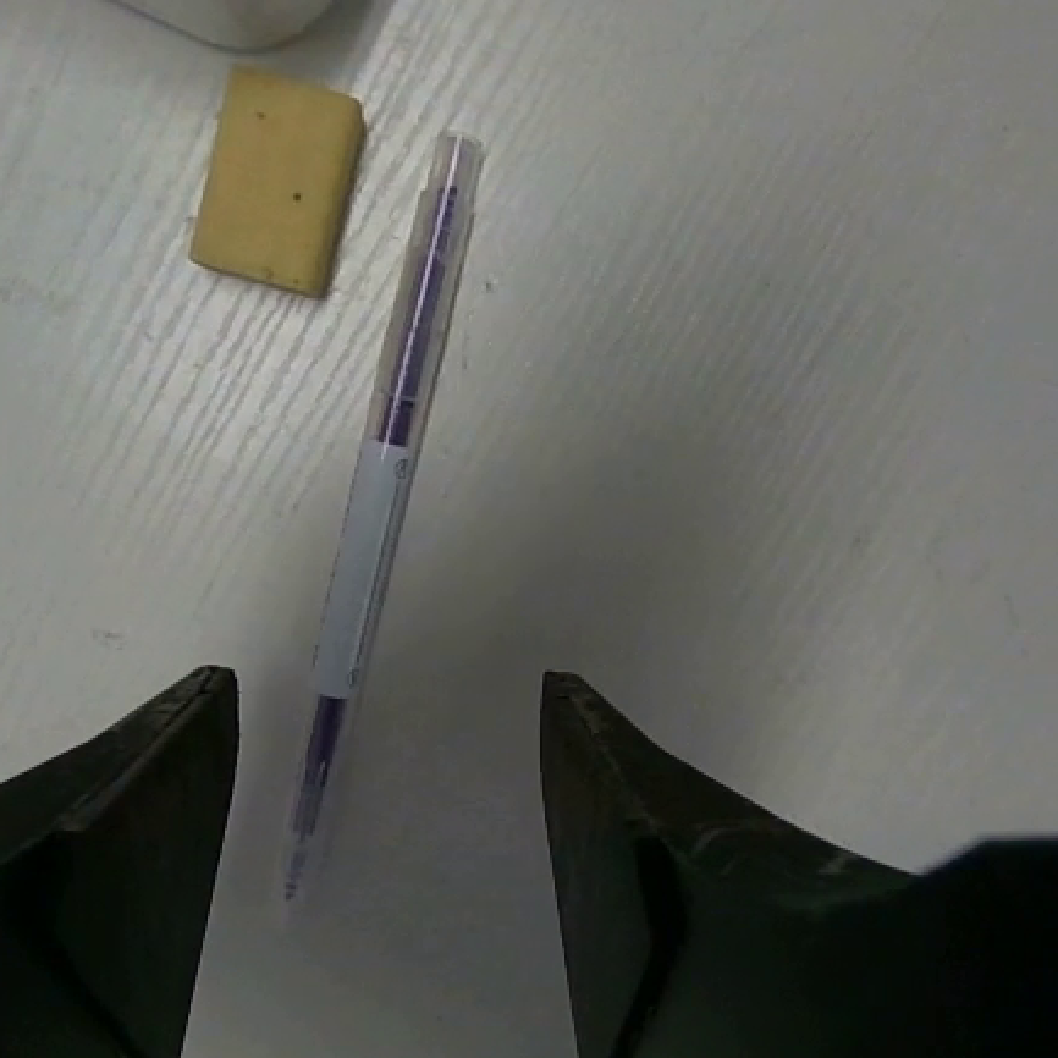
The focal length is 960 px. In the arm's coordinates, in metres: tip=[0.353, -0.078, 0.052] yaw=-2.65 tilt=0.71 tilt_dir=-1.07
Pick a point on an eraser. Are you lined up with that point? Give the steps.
Eraser: pixel (287, 142)
Spot straight below the gripper: (394, 639)
Gap right in the image ~ -0.017 m
Gap up in the image ~ 0.087 m
Image right, in the arm's axes = (cos(yaw), sin(yaw)) = (cos(-2.65), sin(-2.65)) = (-0.882, -0.472)
Image up, in the arm's axes = (-sin(yaw), cos(yaw)) = (0.472, -0.882)
Move = gap right * image right + gap up * image up = -0.017 * (-0.882, -0.472) + 0.087 * (0.472, -0.882) = (0.056, -0.069) m
Goal = tip + move = (0.353, -0.078) + (0.056, -0.069) = (0.409, -0.147) m
Length of the move = sqrt(0.056**2 + (-0.069)**2) = 0.089 m
Lined up (within 0.02 m)? 0.089 >= 0.02, so no
